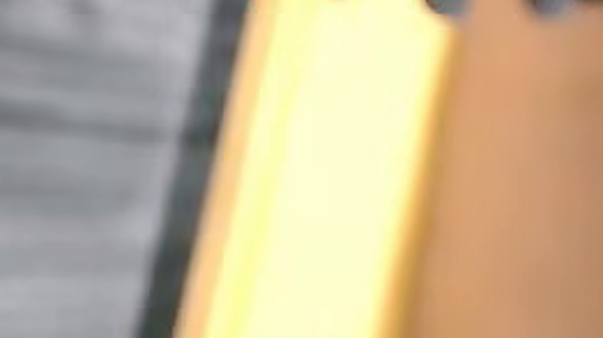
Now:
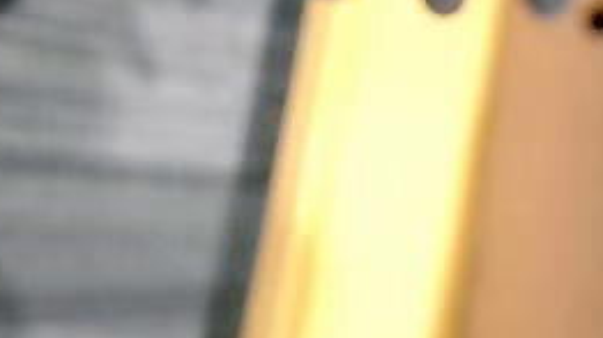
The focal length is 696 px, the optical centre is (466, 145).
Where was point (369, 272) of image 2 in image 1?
[320, 236]
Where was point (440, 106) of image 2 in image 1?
[399, 69]
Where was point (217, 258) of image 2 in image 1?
[161, 219]
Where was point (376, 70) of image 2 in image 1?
[333, 27]
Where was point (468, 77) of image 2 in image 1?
[429, 40]
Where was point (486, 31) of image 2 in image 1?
out of view
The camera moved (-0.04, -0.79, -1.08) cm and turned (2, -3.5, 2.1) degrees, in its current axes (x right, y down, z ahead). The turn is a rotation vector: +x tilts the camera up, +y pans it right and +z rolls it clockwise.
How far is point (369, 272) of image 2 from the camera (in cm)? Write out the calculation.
Same point in image 1: (320, 236)
Lens distortion: small
With the camera's turn undone = (320, 236) rotated by (-2, 3.5, -2.1) degrees = (367, 264)
Disparity in y = 264 − 272 = -8 px, too small to triangulate
Depth by eye ≈ 52.1 cm
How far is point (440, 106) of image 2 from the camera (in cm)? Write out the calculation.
Same point in image 1: (399, 69)
Lens distortion: small
With the camera's turn undone = (399, 69) rotated by (-2, 3.5, -2.1) degrees = (440, 95)
Disparity in y = 95 − 106 = -11 px
Pixels from centre = 95 − 145 = -50 px
Depth = (focal length × move down − pixels from centre × move ahead) / disparity = (696 × (-0.79) − (-50) × (-1.08)) / (-11) = (-549.84 − 54) / (-11) = -603.84 / (-11) = 54.9 cm
